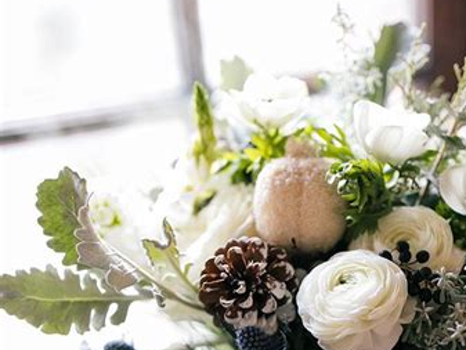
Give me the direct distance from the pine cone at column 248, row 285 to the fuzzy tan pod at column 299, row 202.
~0.051 m
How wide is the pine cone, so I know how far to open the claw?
~0.046 m
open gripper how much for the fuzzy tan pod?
~0.055 m
